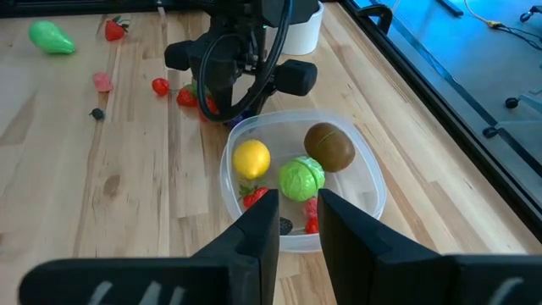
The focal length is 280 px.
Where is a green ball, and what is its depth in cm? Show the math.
Pixel: (301, 179)
Edges: (292, 160), (310, 197)
Size in pixels = √((310 - 292)² + (197 - 160)²) = 41 px
Real size ≈ 4.5 cm
Depth = focal length × real size / size in pixels = 280 × 4.5 / 41 = 30.7 cm
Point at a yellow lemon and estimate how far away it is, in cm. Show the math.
Pixel: (251, 155)
Edges: (251, 140), (251, 179)
Size in pixels = 179 - 140 = 39 px
Real size ≈ 4.5 cm
Depth = focal length × real size / size in pixels = 280 × 4.5 / 39 = 32.3 cm
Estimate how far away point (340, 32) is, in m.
0.596
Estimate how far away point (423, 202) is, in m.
0.340
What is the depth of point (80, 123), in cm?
38.1
